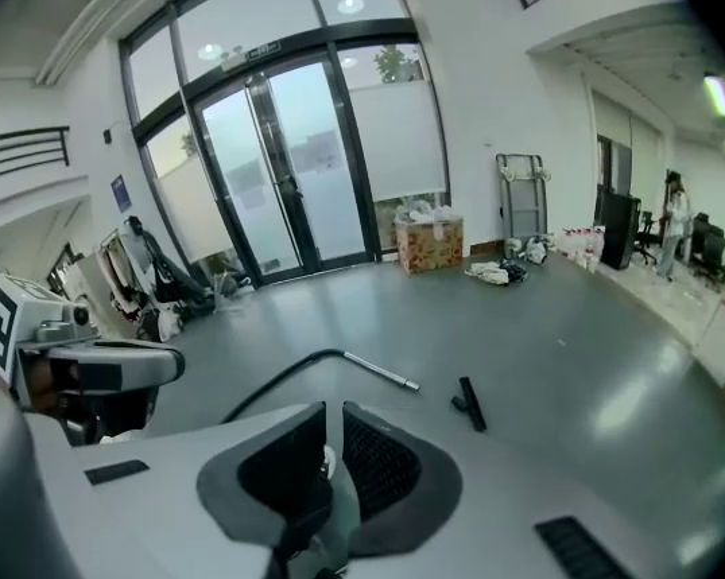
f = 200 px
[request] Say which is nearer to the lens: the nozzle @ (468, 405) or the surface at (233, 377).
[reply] the nozzle @ (468, 405)
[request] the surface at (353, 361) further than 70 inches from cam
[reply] no
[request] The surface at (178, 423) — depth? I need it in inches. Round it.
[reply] around 33 inches
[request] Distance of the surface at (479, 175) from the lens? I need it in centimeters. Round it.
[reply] around 195 centimeters
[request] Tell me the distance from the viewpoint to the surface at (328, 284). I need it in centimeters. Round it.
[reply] around 220 centimeters
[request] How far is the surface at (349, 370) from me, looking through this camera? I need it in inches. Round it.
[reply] around 45 inches
